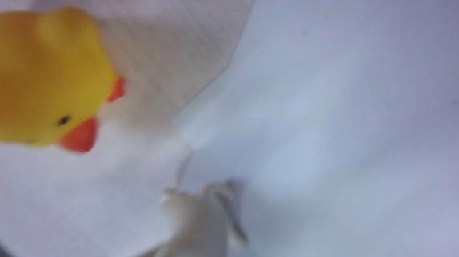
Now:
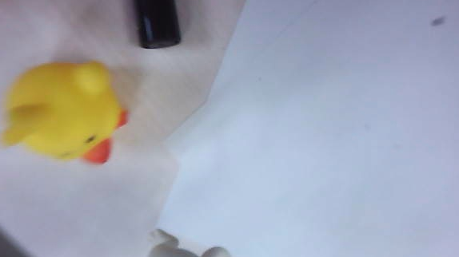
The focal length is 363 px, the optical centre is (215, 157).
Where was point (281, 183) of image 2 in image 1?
[327, 176]
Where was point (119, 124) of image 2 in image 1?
[113, 96]
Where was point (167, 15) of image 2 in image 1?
out of view
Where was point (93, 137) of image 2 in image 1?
[69, 117]
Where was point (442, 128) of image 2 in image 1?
out of view
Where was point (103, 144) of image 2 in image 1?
[86, 125]
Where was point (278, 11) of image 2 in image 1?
out of view
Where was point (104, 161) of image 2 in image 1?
[89, 148]
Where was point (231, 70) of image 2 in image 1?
[264, 22]
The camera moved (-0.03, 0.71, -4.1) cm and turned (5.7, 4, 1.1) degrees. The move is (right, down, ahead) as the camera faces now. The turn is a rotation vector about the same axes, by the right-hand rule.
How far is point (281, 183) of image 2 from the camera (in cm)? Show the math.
In image 1: (327, 176)
Lens distortion: small
Without the rotation = (327, 176) rotated by (-5.7, -4, -1.1) degrees = (301, 210)
Disparity in y = 210 - 183 = 27 px
Pixels from centre = 210 - 157 = 53 px
Depth = (focal length * move down - pixels from centre * move ahead) / disparity = (363 * 0.71 - 53 * (-4.1)) / 27 = (257.73 - (-217.3)) / 27 = 475.03 / 27 = 17.6 cm
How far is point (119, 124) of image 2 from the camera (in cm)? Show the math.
In image 1: (113, 96)
Lens distortion: small
Without the rotation = (113, 96) rotated by (-5.7, -4, -1.1) degrees = (86, 134)
Disparity in x = 86 - 119 = -33 px
Pixels from centre = 86 - 215 = -129 px
Depth = (focal length * move right - pixels from centre * move ahead) / disparity = (363 * (-0.03) - (-129) * (-4.1)) / (-33) = (-10.89 - 528.9) / (-33) = -539.79 / (-33) = 16.4 cm
